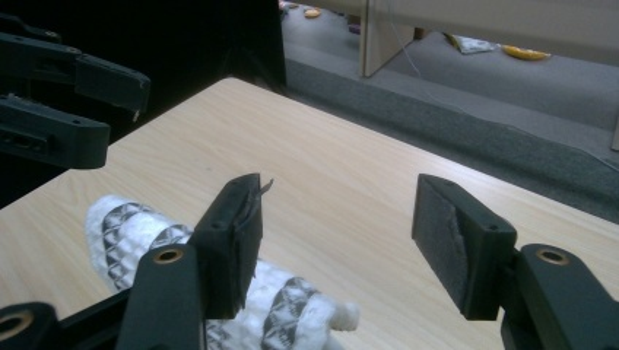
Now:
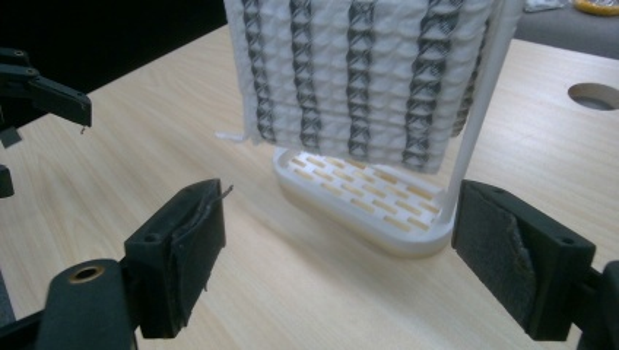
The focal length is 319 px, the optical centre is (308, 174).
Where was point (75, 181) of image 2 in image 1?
out of view
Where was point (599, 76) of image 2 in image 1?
[495, 205]
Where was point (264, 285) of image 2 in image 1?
out of view
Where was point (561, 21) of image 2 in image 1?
[492, 63]
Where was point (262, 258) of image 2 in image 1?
out of view
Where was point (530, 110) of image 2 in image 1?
hidden
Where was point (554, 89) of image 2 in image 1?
hidden
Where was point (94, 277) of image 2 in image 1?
on the gripper
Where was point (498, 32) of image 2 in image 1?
out of view
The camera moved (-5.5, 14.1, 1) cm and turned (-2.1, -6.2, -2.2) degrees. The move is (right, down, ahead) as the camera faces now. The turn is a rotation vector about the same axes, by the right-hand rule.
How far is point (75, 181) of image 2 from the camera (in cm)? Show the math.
Same point in image 1: out of view, so can't triangulate
Depth by eye ≈ 34.3 cm
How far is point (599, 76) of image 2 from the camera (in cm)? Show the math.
Same point in image 1: (495, 205)
Lens distortion: small
With the camera's turn undone = (495, 205) rotated by (2.1, 6.2, 2.2) degrees = (543, 203)
Shift in y = 203 - 76 = 127 px
Pixels from centre = 203 - 174 = 29 px
Depth = (focal length · move down - pixels from centre · move ahead) / shift = (319 · 14.1 - 29 · 1) / 127 = (4497.9 - 29) / 127 = 4468.9 / 127 = 35.2 cm
